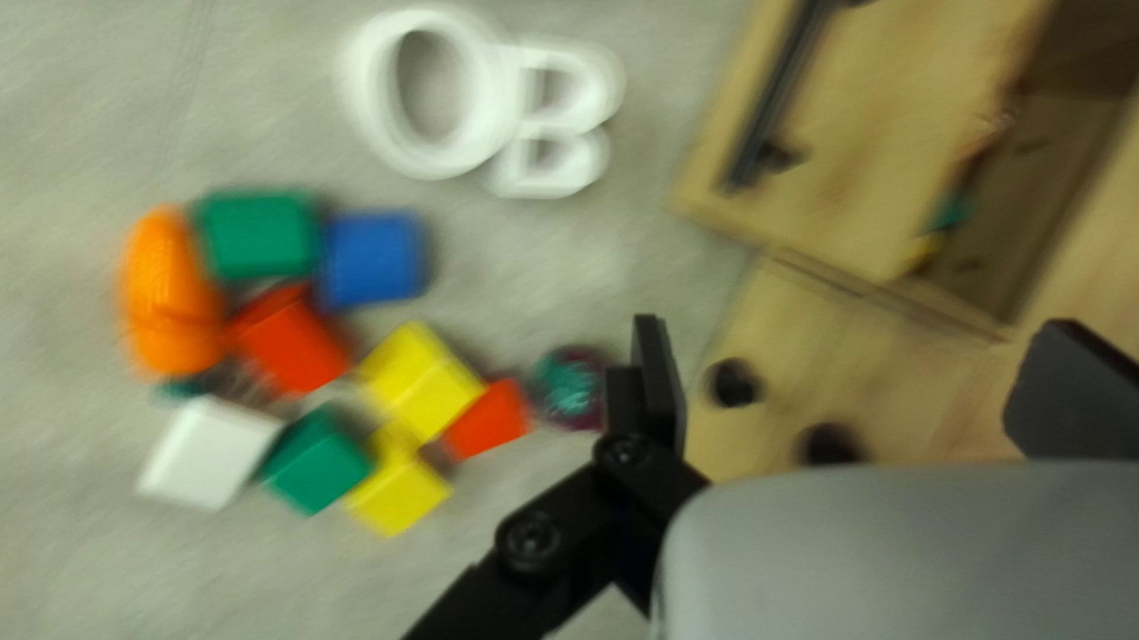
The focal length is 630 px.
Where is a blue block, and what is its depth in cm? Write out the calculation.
Location: (375, 259)
Opposite edges: (370, 213), (375, 303)
Apparent size = √((375 - 370)² + (303 - 213)²) = 90 px
Physical size ≈ 4.0 cm
Distance = focal length × physical size / apparent size = 630 × 4.0 / 90 = 28.0 cm
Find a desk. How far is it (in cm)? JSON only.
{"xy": [82, 120], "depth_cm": 24.4}
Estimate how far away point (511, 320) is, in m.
0.35
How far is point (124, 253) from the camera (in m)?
0.27
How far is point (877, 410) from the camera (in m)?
0.32
